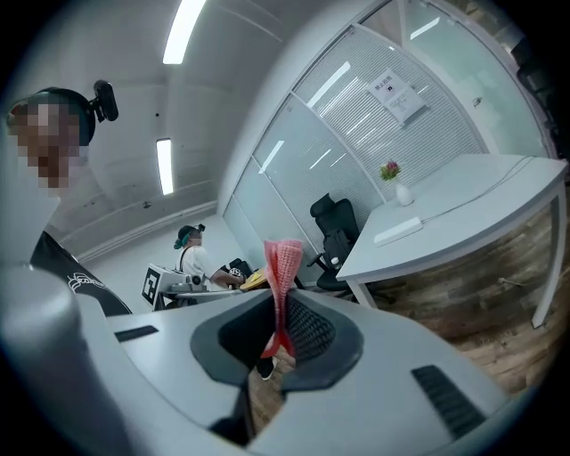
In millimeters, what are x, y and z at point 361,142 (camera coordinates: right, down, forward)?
(772, -792, 1087)

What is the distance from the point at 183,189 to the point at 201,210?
2.417 ft

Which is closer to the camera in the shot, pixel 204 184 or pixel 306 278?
pixel 306 278

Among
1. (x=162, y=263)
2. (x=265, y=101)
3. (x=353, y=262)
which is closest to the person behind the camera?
(x=353, y=262)

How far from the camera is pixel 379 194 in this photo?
113.5 centimetres

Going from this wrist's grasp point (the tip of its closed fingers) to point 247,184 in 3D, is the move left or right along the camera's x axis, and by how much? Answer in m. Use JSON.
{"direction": "left", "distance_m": 0.659}

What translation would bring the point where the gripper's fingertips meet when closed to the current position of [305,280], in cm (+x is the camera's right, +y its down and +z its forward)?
(43.6, 97.1, 220.1)

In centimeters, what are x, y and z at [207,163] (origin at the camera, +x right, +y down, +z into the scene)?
(-195.0, -156.8, 305.1)

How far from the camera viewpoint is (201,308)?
0.219ft

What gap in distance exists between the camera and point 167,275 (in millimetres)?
183

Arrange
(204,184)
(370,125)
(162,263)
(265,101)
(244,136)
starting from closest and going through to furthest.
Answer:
1. (370,125)
2. (265,101)
3. (244,136)
4. (162,263)
5. (204,184)

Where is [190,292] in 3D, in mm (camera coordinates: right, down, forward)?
(-157, 117, 188)

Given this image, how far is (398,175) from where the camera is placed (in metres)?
0.967

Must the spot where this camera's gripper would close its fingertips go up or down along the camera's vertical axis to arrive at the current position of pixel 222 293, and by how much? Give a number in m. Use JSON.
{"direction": "down", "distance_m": 0.050}

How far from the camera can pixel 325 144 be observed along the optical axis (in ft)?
4.350

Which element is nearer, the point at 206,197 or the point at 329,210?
the point at 329,210

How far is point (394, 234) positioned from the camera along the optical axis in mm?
497

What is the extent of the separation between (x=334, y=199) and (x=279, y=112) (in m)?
1.383

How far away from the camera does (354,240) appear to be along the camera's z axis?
4.048 feet

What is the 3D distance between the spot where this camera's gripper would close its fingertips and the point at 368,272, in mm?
526

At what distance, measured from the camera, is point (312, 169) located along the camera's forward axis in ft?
5.050

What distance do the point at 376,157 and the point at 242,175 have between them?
2.187 m

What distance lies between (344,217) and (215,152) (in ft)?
10.250

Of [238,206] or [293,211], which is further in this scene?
[238,206]

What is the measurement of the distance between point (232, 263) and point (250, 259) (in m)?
0.481

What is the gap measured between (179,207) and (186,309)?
4.193 meters

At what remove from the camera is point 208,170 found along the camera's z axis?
129.35 inches
